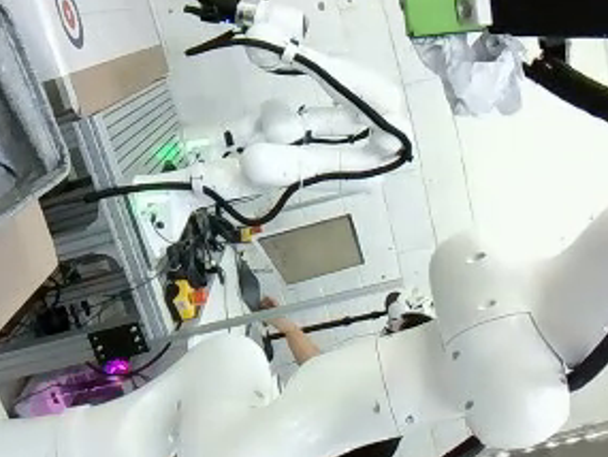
Comparing the spot at pixel column 293, row 50 and the spot at pixel column 423, row 238, the more distant object is the spot at pixel column 423, row 238.
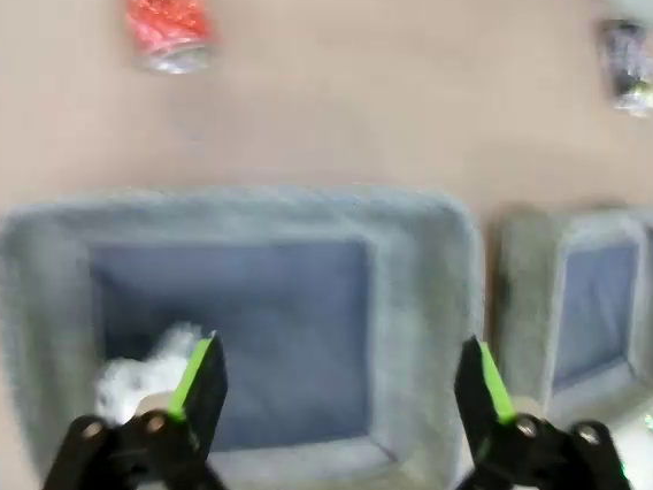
Comparing the spot at pixel column 623, row 74 and the spot at pixel column 440, row 186, the more distant object is the spot at pixel column 623, row 74.
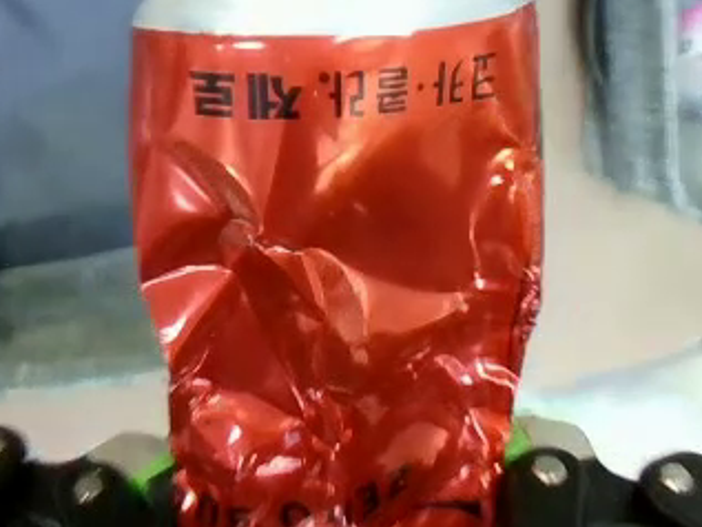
Comparing the spot at pixel column 85, row 430 and the spot at pixel column 419, row 187, the more distant object is the spot at pixel column 85, row 430.
